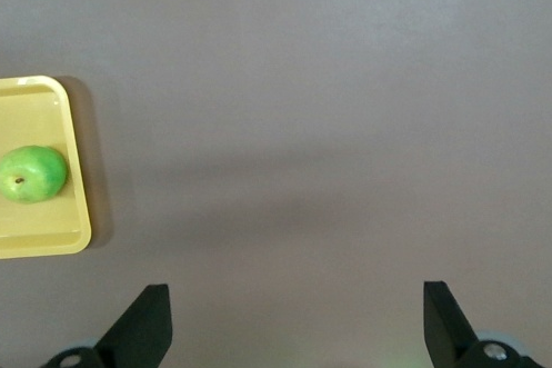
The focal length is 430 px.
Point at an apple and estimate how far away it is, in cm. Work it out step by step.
Pixel: (32, 172)
Endpoints: (32, 146), (32, 202)
Size in pixels = 202 − 146 = 56 px
True size ≈ 7.9 cm
Distance = focal length × true size ÷ size in pixels = 430 × 7.9 ÷ 56 = 60.7 cm
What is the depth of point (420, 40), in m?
0.59
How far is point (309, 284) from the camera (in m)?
0.66
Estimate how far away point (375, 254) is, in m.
0.65
